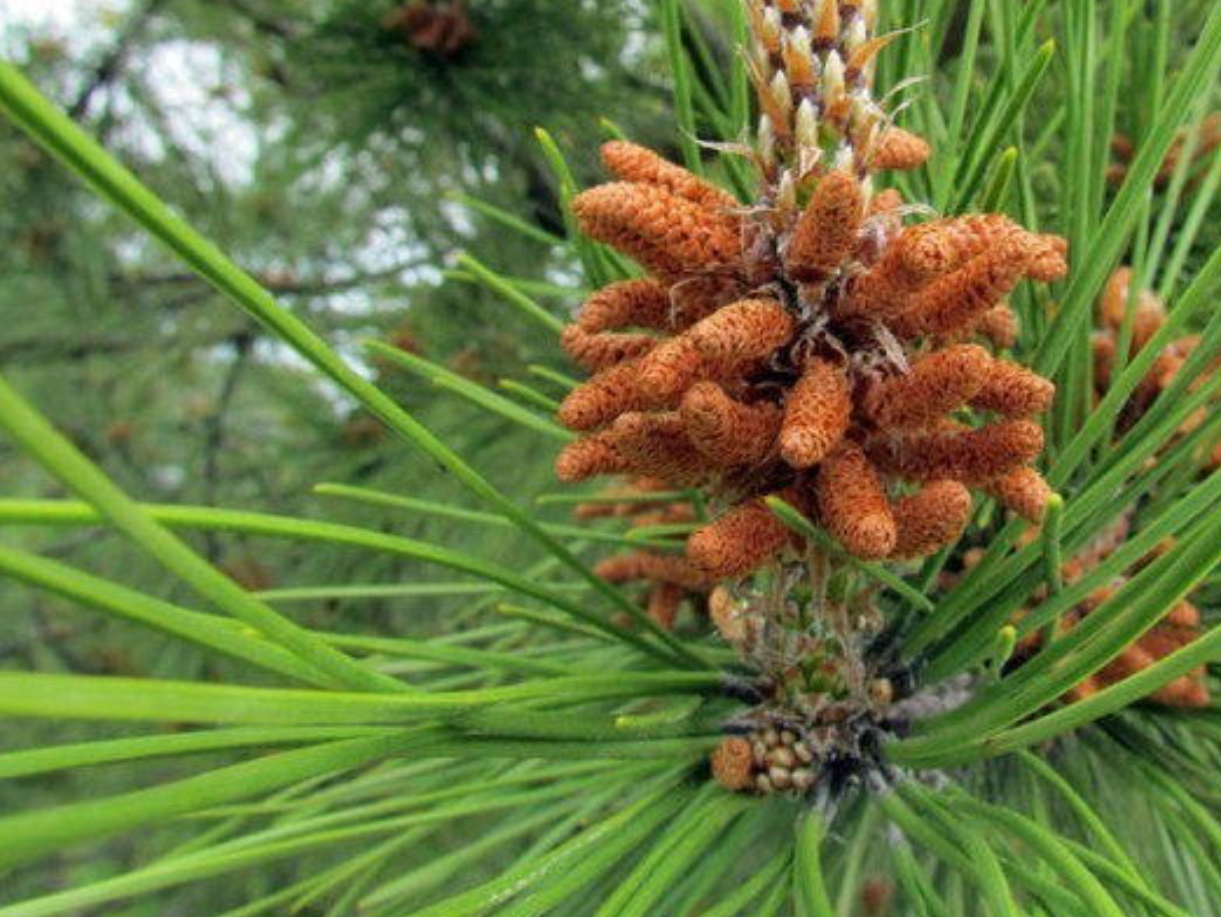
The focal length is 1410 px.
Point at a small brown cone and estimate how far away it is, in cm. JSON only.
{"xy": [854, 504], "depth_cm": 16.8}
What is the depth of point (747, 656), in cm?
21.0
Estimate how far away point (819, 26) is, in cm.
17.9
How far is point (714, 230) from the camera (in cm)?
17.7
